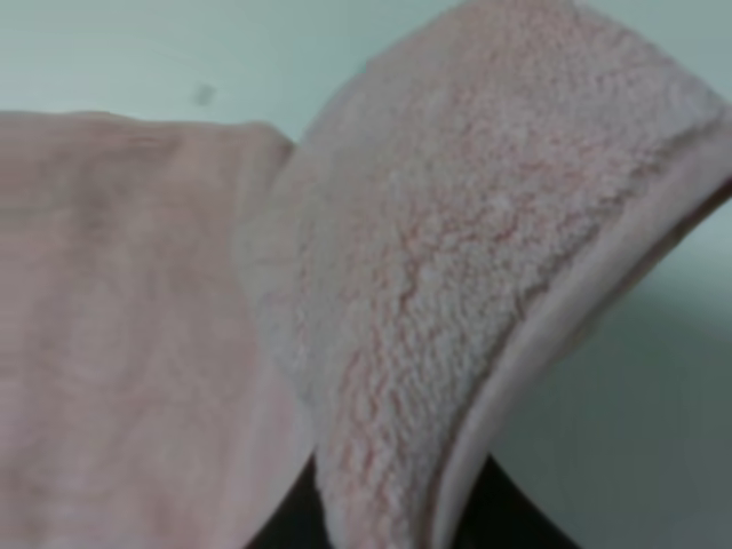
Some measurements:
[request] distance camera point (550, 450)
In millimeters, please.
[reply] That's 248 mm.
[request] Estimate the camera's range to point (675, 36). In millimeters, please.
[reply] It's 265 mm away.
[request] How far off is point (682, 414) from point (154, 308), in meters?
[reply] Just about 0.193 m.
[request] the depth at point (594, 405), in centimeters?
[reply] Estimated at 24.9 cm.
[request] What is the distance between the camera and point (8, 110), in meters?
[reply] Estimated at 0.284 m.
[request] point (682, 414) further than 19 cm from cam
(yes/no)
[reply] Yes.
